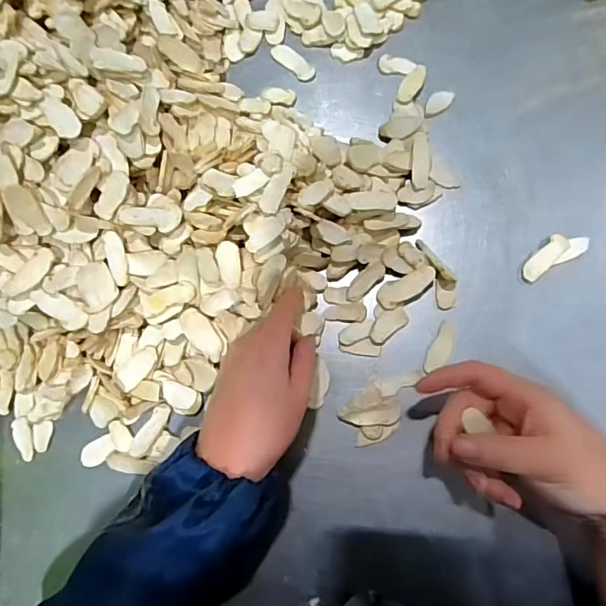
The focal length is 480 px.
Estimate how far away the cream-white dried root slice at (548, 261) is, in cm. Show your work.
Opposite edges: (522, 279), (566, 237)
Real span ≈ 4.8 cm
Apparent span = √((566 − 522)² + (279 − 237)²) = 61 px
Distance from the camera = focal length × real span / apparent span = 480 × 4.8 / 61 = 37.8 cm
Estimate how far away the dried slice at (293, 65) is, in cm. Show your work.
Opposite edges: (273, 46), (313, 78)
Real span ≈ 4.6 cm
Apparent span = √((313 − 273)² + (78 − 46)²) = 51 px
Distance from the camera = focal length × real span / apparent span = 480 × 4.6 / 51 = 43.3 cm
